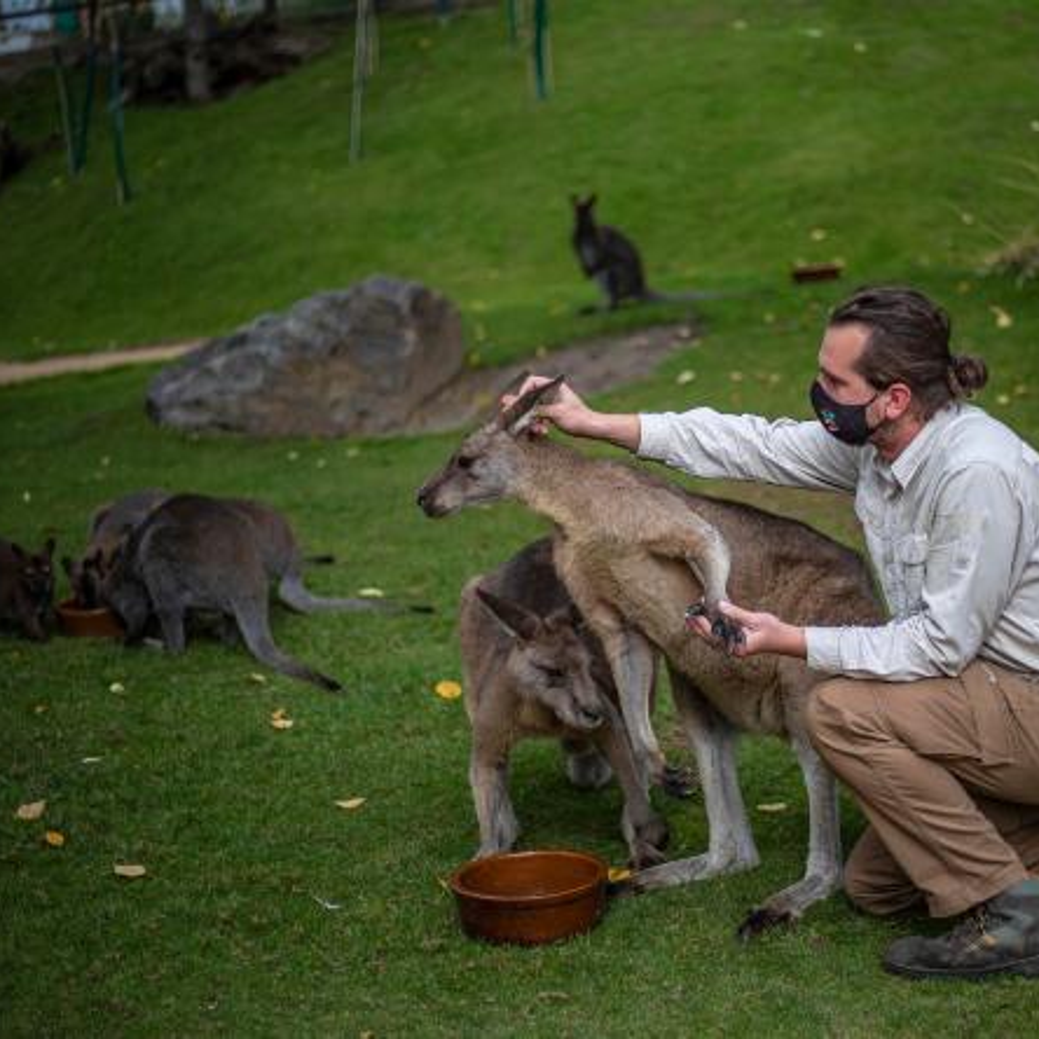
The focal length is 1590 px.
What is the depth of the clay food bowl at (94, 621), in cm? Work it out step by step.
Opposite edges: (56, 620), (120, 624)
Real span ~ 32.5 cm
Span in pixels = sqrt((120 - 56)**2 + (624 - 620)**2) = 64 px
Distance from the camera = focal length * real span / span in pixels = 1590 * 32.5 / 64 = 807.4 cm
